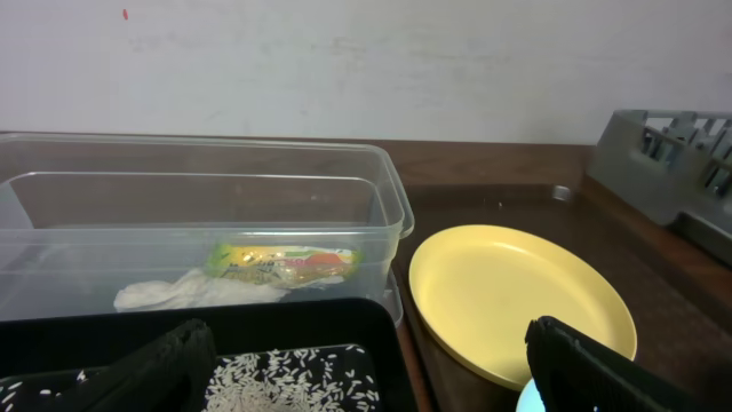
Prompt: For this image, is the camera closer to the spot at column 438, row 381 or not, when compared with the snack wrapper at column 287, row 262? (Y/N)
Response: Y

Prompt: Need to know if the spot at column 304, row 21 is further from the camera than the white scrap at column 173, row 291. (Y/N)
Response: Y

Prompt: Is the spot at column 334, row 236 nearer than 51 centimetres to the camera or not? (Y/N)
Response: Y

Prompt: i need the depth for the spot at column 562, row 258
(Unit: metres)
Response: 0.362 metres

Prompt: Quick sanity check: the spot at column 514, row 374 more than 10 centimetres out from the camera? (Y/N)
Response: Y

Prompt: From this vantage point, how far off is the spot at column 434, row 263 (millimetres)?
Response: 352 millimetres

